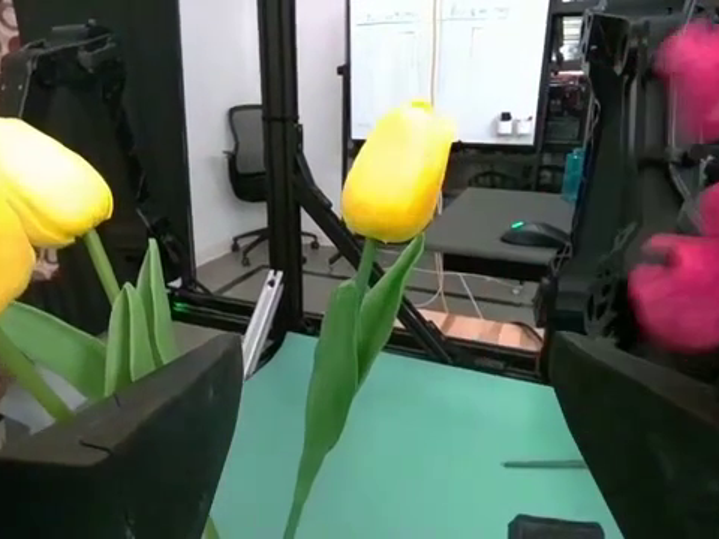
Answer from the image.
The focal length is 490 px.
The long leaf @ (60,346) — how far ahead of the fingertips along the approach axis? approximately 3.6 centimetres
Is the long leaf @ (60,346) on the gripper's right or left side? left
